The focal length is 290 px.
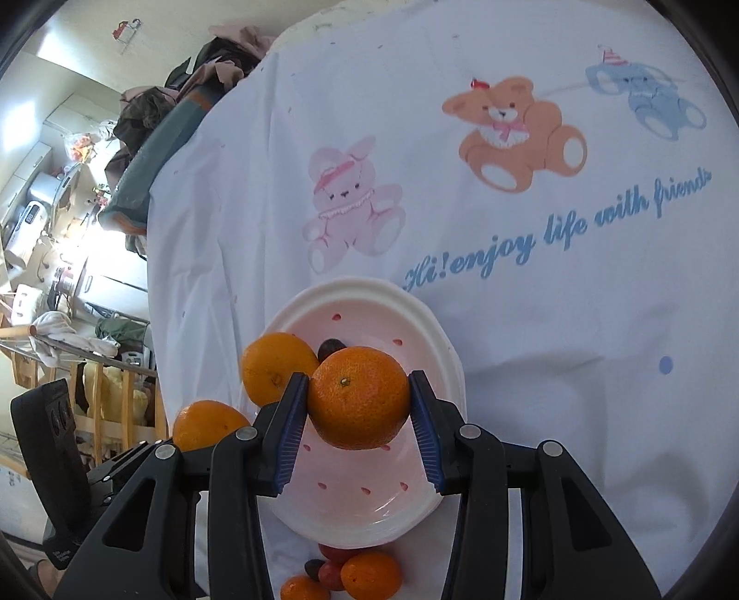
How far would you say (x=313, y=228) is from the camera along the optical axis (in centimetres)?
26.9

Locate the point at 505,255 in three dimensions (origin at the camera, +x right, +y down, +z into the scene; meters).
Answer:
(0.090, -0.031, 0.156)

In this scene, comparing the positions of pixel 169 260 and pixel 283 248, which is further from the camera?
pixel 169 260

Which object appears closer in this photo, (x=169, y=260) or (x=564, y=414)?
(x=564, y=414)

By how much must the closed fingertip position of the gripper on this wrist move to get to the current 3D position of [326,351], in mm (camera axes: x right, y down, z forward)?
(-24, -3, 80)

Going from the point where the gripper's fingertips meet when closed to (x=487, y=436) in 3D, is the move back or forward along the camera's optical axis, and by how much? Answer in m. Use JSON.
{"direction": "back", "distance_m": 0.058}

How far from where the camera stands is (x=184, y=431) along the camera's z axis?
0.508 feet

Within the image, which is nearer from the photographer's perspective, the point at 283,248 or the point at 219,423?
the point at 219,423

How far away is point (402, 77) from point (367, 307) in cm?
27.5

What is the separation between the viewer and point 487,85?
7.24 inches

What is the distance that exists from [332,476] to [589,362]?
0.618 ft

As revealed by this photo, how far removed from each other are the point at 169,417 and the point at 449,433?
0.393 meters

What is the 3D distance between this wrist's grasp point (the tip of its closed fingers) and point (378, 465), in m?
0.084

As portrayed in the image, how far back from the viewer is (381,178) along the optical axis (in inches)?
9.19

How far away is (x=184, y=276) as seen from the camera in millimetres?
375

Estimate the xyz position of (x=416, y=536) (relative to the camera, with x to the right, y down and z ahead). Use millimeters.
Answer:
(37, 146, 134)

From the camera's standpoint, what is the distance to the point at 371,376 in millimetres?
103

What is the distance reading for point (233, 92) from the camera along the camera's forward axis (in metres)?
0.489

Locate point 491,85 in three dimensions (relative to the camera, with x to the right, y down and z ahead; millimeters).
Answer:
(123, -204, 181)

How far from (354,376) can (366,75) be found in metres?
0.383

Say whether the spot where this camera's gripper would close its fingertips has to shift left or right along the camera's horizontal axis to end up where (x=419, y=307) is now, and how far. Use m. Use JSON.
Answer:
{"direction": "right", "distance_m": 0.035}

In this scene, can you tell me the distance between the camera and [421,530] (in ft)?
0.440

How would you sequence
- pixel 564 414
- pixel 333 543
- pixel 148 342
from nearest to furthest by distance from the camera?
1. pixel 564 414
2. pixel 333 543
3. pixel 148 342

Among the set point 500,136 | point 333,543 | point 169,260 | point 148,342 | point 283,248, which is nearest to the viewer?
point 333,543

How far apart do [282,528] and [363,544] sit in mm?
104

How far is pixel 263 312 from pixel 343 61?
0.411 m

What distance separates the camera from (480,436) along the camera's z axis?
0.072 metres
